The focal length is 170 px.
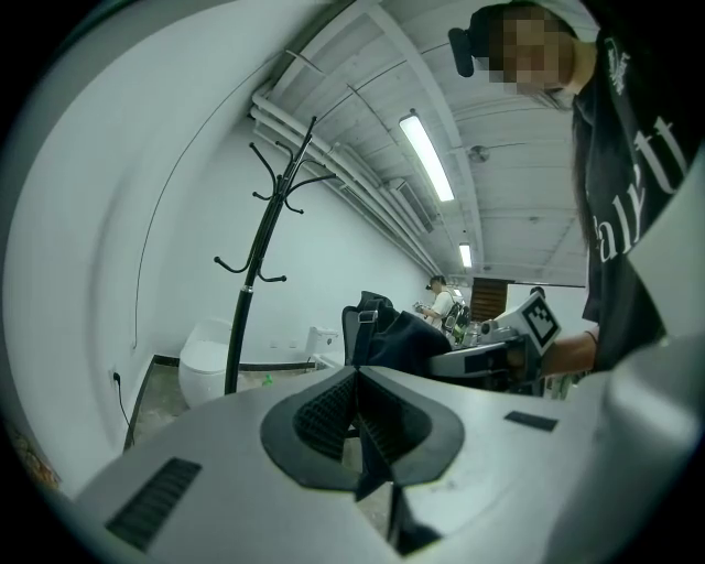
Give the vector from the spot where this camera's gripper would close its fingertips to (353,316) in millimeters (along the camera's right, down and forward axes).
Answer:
(-10, 208, 1121)

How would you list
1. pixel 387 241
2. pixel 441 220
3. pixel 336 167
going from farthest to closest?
pixel 387 241 → pixel 441 220 → pixel 336 167

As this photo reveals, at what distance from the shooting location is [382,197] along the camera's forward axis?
7.770ft

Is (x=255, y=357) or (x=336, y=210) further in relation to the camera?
(x=336, y=210)

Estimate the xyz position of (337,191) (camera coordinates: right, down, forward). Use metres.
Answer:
(-0.230, -1.331, 2.246)

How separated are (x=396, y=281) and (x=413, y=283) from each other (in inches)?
37.74

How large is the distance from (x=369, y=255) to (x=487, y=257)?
9.720ft

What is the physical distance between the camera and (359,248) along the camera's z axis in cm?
275.7

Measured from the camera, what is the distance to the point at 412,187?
2317 millimetres

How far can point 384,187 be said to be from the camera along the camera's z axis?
227.7 cm

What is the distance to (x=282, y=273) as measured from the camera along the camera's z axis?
6.146ft

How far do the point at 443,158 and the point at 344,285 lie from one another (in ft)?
7.350

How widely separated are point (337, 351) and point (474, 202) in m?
2.814

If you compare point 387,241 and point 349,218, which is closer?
point 349,218

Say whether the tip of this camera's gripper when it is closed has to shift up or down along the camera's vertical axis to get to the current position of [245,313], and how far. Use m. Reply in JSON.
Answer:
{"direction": "down", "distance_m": 0.067}

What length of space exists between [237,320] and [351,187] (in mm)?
2199

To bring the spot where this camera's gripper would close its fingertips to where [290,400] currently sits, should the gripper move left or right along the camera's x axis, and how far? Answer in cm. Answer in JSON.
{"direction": "left", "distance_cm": 3.5}

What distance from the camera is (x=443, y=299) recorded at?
211.6 cm

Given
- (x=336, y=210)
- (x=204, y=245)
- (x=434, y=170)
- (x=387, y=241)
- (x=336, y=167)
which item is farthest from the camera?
(x=387, y=241)

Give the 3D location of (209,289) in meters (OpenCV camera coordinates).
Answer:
(-1.368, 0.068, 1.298)

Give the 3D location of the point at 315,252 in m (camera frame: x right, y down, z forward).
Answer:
(-0.505, -0.391, 2.172)

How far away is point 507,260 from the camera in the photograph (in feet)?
10.212

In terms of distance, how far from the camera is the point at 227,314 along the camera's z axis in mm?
1440

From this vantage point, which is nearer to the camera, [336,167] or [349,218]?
[336,167]

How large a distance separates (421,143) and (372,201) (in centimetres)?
117.2

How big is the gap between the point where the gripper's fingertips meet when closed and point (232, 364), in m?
0.688

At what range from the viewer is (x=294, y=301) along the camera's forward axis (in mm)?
2015
